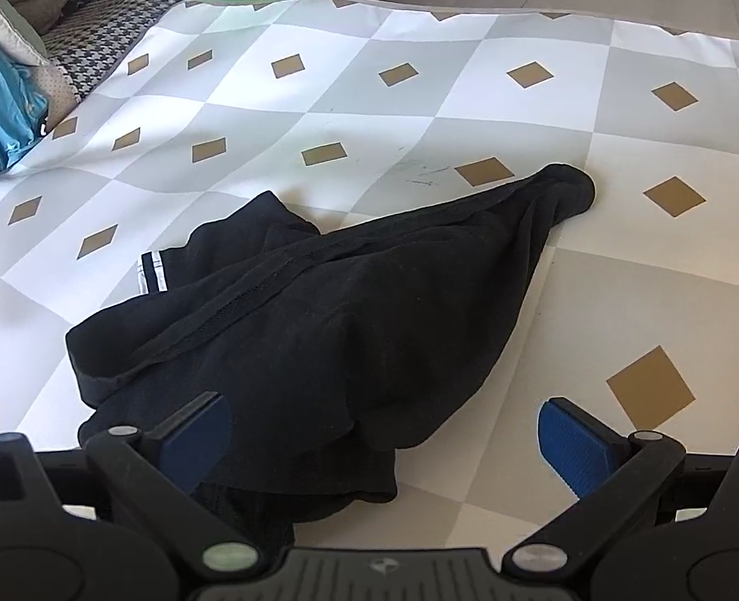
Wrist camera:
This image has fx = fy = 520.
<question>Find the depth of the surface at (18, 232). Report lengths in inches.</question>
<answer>20.4 in</answer>
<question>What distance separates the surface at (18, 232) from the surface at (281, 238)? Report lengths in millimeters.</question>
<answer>372 mm</answer>
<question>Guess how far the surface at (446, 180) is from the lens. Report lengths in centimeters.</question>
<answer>43.8 cm</answer>
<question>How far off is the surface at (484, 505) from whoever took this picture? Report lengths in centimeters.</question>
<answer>26.0 cm</answer>
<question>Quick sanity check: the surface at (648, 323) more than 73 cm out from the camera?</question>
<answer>No</answer>
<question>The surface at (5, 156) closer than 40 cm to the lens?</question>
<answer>No</answer>
